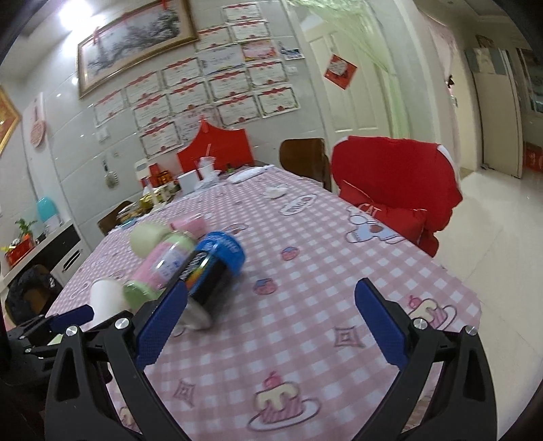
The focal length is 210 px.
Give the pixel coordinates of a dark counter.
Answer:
[51,251]

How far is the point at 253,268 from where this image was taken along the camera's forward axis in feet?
0.922

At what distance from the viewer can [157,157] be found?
1.173m

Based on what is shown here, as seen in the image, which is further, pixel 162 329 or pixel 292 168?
pixel 292 168

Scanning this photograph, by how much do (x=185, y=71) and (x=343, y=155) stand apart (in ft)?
3.805

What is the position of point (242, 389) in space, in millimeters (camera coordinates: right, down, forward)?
(-23, 136, 130)

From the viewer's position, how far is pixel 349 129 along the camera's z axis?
6.599ft

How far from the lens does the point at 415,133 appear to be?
4.969ft

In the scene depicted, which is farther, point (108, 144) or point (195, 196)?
point (108, 144)

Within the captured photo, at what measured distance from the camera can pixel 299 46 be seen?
3.634ft

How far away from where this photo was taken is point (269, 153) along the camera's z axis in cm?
135.7

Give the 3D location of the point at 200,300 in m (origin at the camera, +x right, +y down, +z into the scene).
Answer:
(-0.065, 0.073, 0.178)

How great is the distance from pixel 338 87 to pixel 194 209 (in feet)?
6.771

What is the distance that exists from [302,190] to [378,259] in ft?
1.000

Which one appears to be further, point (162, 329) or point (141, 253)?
point (141, 253)

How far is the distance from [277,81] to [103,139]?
126.3 cm

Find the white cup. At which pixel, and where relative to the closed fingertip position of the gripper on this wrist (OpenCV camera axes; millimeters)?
(107, 299), offset (-216, 65, 70)

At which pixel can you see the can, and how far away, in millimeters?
(213, 271), 209 millimeters

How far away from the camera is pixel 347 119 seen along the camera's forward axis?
1964mm

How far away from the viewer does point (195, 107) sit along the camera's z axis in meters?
1.124
